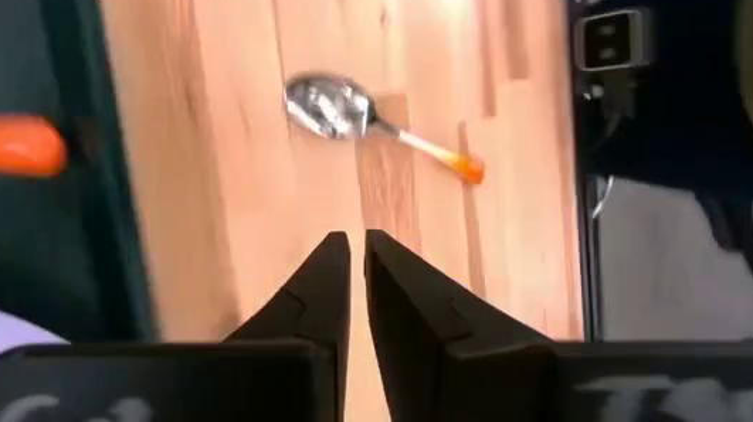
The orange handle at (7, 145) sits 168 mm from the gripper's fingertips.
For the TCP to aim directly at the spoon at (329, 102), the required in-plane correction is 1 mm left and 1 mm up.
